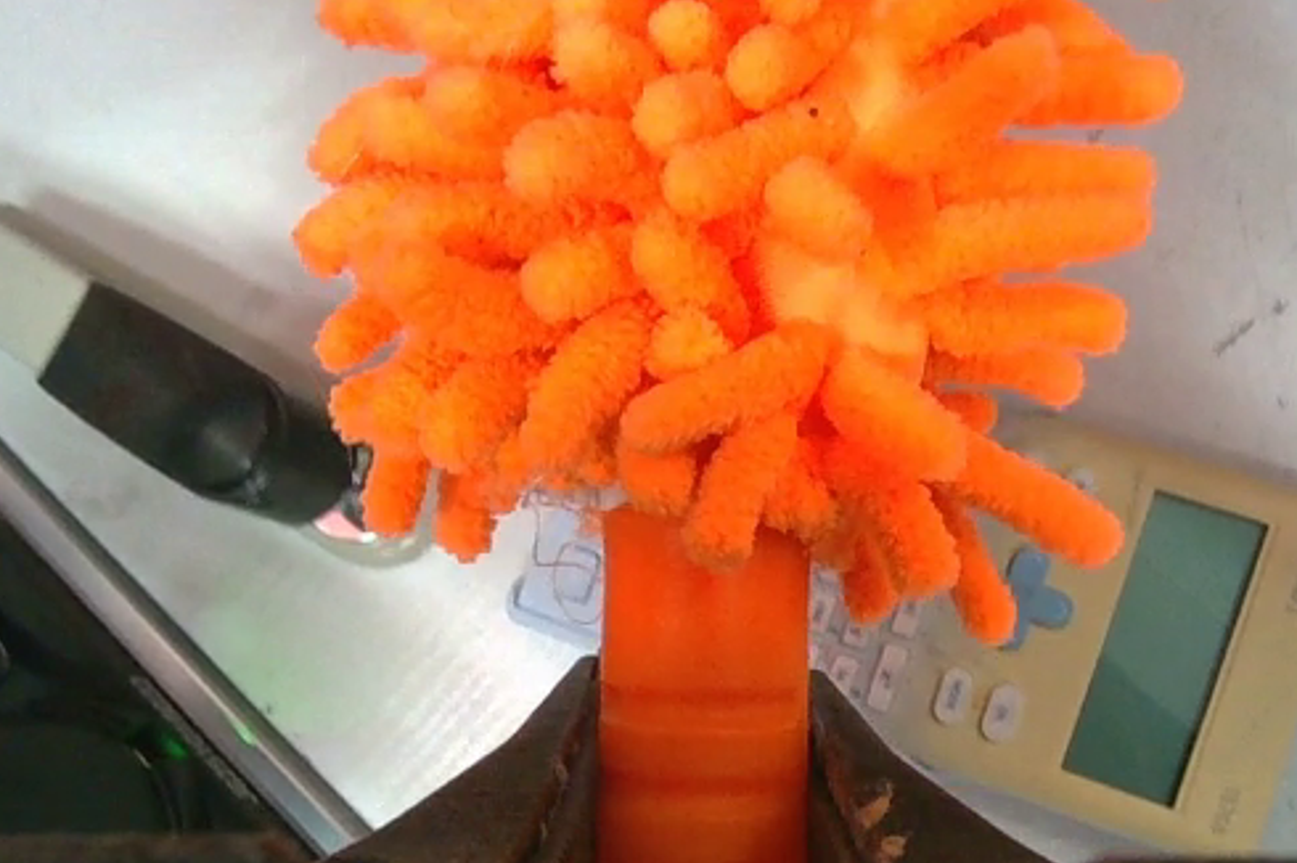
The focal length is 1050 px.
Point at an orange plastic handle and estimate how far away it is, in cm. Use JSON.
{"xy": [702, 657], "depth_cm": 10.8}
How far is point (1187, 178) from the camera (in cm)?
23.0
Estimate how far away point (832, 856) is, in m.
0.090
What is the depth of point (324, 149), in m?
0.109
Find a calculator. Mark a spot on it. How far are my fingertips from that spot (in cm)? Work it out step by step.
Where the fingertips would meet: pixel (708, 687), depth ≈ 14.9 cm
Calculator: pixel (1136, 710), depth ≈ 20.9 cm
Forward = object depth - fingertip depth = 20.9 - 14.9 = 6.0 cm
Right of the fingertips ≈ 8.5 cm
Down from the fingertips ≈ 1.2 cm
Total distance = √(forward² + right² + down²) = √(6.0² + 8.5² + 1.2²) = 10.5 cm
